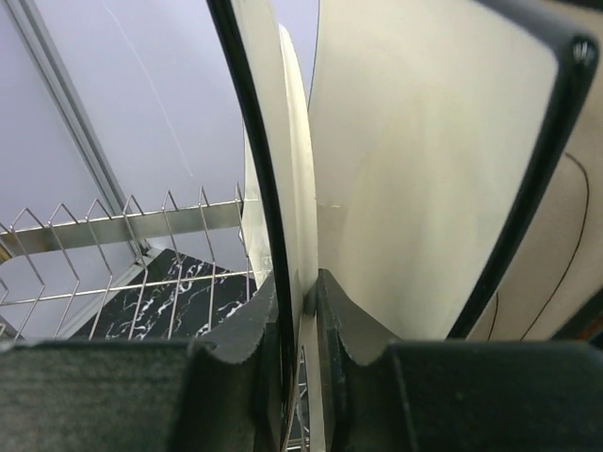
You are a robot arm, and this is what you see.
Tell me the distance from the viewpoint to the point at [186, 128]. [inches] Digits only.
22.1

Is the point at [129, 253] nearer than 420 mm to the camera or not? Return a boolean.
false

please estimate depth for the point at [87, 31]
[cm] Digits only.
53.0

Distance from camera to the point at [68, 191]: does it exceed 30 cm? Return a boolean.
true

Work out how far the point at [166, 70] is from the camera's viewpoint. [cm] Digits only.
50.8

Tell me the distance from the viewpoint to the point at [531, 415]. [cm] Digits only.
3.0

